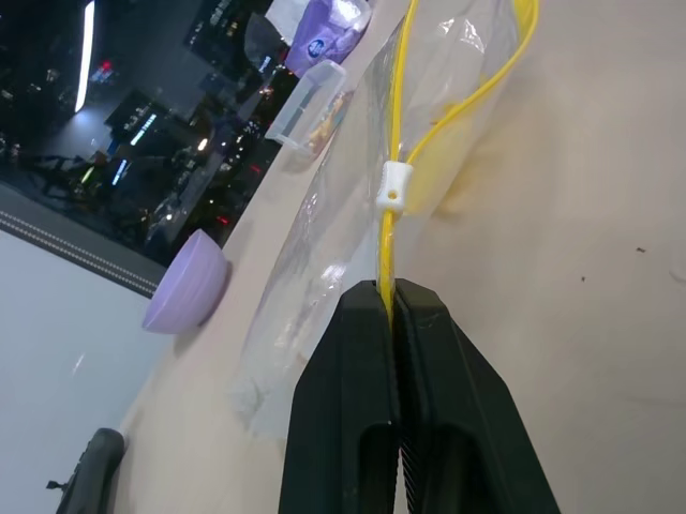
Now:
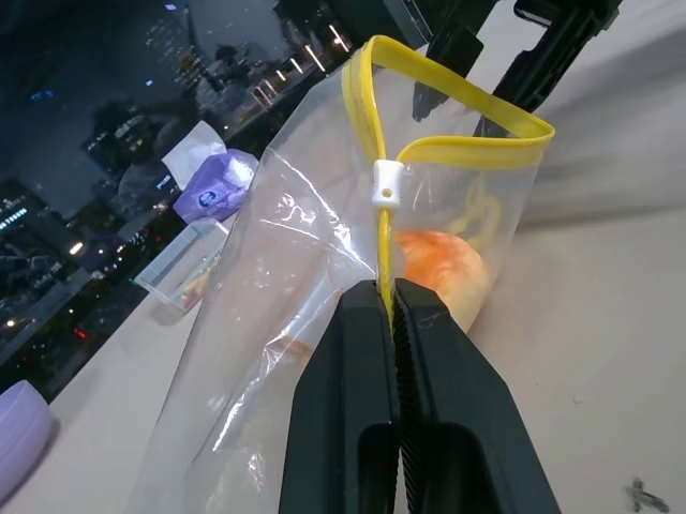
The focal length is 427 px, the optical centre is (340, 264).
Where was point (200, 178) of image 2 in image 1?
[306, 27]
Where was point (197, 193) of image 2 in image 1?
[305, 43]
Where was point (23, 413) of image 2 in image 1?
[204, 254]
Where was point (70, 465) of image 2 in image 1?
[248, 290]
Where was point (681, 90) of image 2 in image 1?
out of view
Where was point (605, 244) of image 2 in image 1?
out of view
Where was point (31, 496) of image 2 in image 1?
[226, 314]
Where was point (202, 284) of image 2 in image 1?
[326, 128]
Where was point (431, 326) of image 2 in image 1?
on the gripper
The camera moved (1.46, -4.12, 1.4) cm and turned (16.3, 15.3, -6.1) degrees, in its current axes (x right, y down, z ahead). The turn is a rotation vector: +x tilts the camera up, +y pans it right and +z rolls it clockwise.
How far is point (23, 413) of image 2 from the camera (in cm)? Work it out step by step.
Match in image 1: (204, 254)
Lens distortion: small
Corrected for the turn = (204, 254) rotated by (-16.3, -15.3, 6.1) degrees = (51, 362)
Shift in y = 362 - 413 = -51 px
Pixels from centre = 362 - 264 = 98 px
Depth = (focal length * move down - pixels from centre * move ahead) / shift = (427 * (-4.12) - 98 * 1.4) / (-51) = (-1759.24 - 137.2) / (-51) = -1896.44 / (-51) = 37.2 cm
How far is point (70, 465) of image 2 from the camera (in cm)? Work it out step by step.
Match in image 1: (248, 290)
Lens distortion: small
Corrected for the turn = (248, 290) rotated by (-16.3, -15.3, 6.1) degrees = (97, 409)
Shift in y = 409 - 465 = -56 px
Pixels from centre = 409 - 264 = 145 px
Depth = (focal length * move down - pixels from centre * move ahead) / shift = (427 * (-4.12) - 145 * 1.4) / (-56) = (-1759.24 - 203) / (-56) = -1962.24 / (-56) = 35.0 cm
